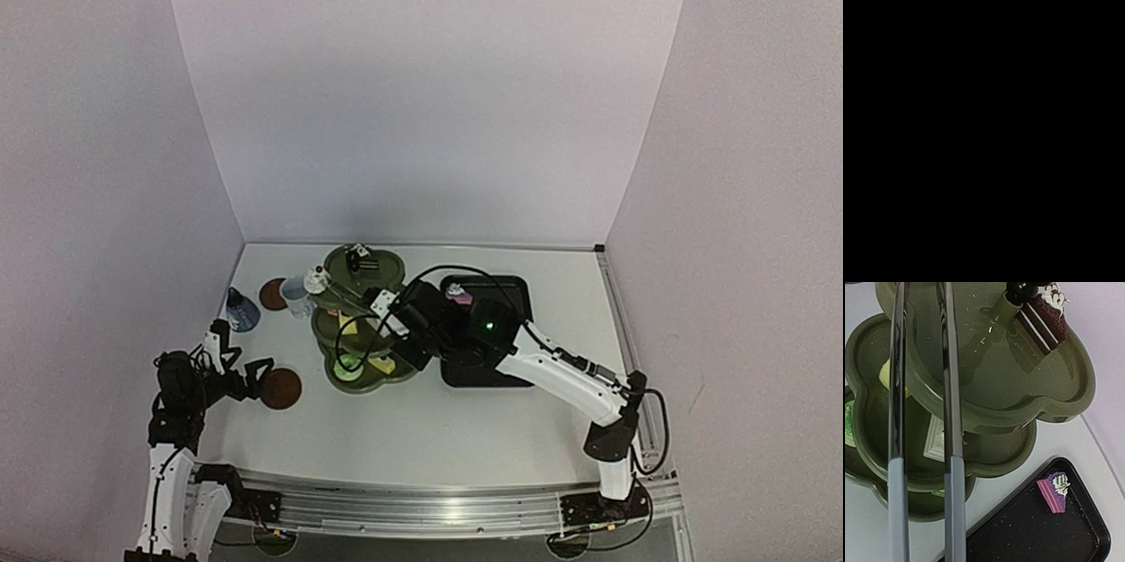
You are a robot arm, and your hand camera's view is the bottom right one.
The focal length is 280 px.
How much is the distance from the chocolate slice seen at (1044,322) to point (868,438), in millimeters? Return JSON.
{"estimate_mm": 186}
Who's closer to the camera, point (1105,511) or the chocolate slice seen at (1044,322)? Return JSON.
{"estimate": "chocolate slice seen at (1044,322)"}
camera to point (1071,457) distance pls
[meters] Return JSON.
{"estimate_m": 0.562}
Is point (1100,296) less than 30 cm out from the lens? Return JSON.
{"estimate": false}
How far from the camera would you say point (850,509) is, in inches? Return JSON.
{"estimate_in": 13.1}
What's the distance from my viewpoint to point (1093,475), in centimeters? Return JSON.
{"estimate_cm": 57.9}
